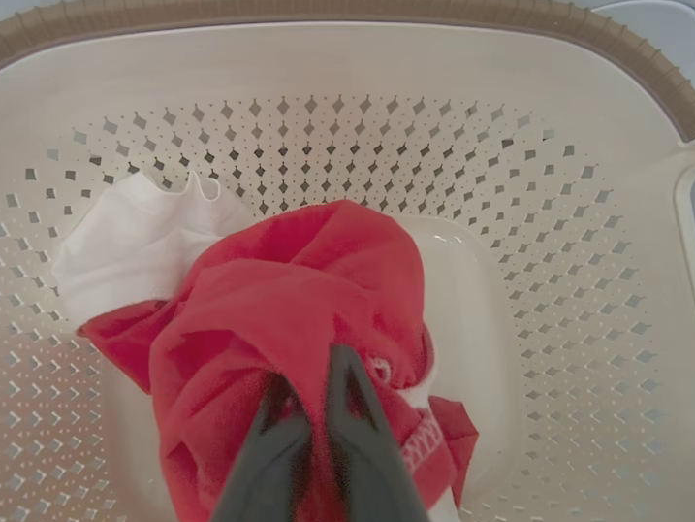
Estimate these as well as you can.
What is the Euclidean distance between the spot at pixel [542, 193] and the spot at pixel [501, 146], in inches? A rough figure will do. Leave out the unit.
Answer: 1
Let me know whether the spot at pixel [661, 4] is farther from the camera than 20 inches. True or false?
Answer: False
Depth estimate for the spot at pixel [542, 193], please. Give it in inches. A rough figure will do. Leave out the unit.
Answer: 8
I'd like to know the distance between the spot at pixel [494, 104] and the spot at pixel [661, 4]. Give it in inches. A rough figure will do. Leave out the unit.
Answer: 4
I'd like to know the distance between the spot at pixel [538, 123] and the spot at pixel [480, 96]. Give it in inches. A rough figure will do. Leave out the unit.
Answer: 1
